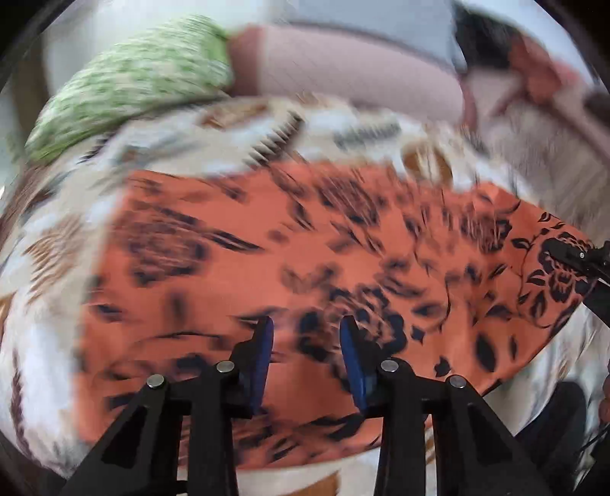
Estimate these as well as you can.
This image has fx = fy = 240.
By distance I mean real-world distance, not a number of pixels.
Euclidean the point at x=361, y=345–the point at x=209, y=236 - 138 mm
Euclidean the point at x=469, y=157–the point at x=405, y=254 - 464 mm
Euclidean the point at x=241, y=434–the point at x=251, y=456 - 15 mm
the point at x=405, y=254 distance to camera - 193 mm
